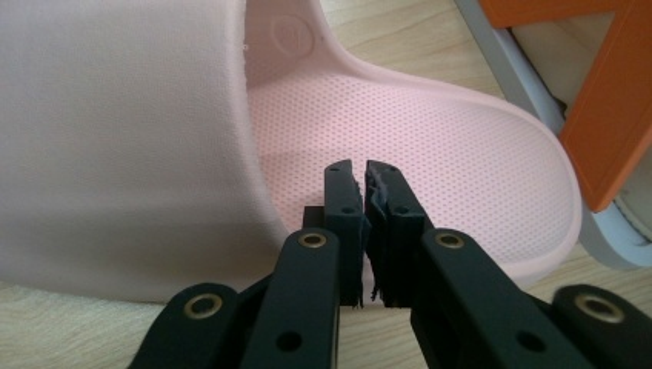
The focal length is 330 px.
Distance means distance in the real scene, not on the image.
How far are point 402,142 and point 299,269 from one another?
0.070 metres

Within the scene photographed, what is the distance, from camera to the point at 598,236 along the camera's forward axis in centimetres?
15.5

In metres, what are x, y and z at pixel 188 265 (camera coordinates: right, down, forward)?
(-0.035, 0.021, 0.085)

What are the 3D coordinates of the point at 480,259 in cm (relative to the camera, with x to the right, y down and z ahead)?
(3.1, 1.5, 6.6)

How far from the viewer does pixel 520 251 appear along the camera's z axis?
0.112 metres

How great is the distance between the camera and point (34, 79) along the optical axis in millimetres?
72

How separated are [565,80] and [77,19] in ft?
0.644

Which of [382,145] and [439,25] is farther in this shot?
[439,25]

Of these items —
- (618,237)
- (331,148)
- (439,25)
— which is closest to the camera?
(331,148)

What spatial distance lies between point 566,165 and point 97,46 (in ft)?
0.528

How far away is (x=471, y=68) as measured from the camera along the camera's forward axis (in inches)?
7.31

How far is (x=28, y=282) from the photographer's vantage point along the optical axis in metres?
0.098

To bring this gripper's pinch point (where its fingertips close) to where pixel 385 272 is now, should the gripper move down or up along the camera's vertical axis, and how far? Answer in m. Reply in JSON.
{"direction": "down", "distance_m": 0.020}

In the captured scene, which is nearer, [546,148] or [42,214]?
[42,214]

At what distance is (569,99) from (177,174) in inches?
7.26

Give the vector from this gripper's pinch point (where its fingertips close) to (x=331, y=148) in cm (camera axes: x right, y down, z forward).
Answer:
(-0.8, -1.4, 0.2)

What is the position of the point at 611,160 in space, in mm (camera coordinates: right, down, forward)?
(122, -10, 142)

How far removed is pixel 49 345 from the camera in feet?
0.347

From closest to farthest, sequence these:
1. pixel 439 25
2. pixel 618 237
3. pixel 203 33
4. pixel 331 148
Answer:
pixel 203 33
pixel 331 148
pixel 618 237
pixel 439 25

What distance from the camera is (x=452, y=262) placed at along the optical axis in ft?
0.214

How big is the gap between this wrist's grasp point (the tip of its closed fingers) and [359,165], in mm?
9

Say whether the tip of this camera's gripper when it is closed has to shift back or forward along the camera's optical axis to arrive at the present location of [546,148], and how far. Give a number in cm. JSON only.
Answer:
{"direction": "forward", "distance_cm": 2.2}

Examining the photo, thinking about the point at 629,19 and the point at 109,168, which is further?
the point at 629,19

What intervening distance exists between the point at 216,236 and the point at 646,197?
0.185 m

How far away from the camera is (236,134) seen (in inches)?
2.90

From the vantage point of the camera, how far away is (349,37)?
0.174m

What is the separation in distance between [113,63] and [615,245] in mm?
205
